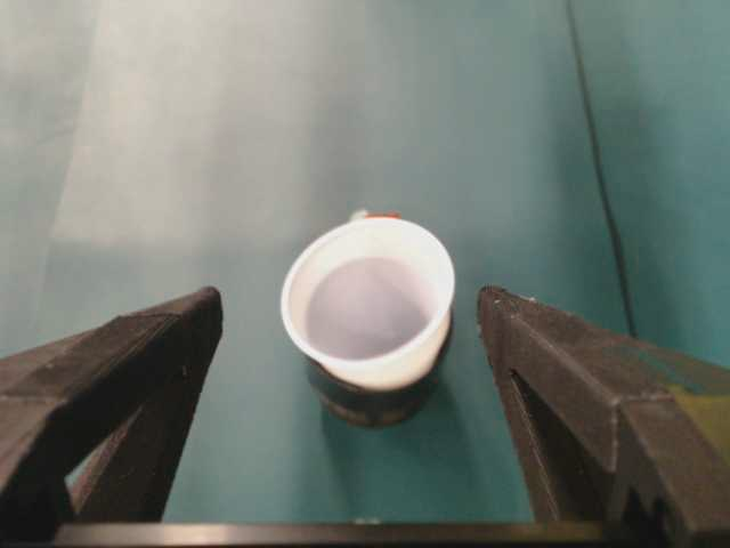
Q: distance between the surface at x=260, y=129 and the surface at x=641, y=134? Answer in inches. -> ~10.0 inches
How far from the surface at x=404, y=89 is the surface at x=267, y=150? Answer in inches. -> About 4.2 inches apart.
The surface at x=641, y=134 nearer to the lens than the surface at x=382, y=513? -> No
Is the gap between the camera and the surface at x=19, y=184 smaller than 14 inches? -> No
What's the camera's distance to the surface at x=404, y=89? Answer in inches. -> That's 19.3 inches.
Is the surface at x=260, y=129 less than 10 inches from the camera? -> No
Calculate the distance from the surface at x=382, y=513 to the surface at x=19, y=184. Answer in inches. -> Somewhere around 12.0 inches.
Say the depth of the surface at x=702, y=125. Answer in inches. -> The surface at x=702, y=125 sits about 18.9 inches away.
